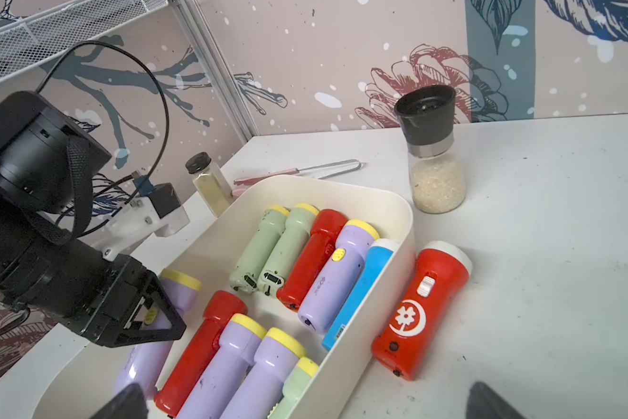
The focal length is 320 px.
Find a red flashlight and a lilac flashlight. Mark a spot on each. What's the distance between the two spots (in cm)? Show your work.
Red flashlight: pixel (421, 310), depth: about 27.4 cm
Lilac flashlight: pixel (142, 366), depth: about 32.6 cm
Offset across the image: about 27.5 cm
Depth offset = 32.6 - 27.4 = 5.2 cm
Straight-line distance = sqrt(offset across the image^2 + depth offset^2) = sqrt(27.5^2 + 5.2^2) = 28.0 cm
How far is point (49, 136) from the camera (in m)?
0.213
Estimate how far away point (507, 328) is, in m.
0.271
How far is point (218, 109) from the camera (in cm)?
81.2
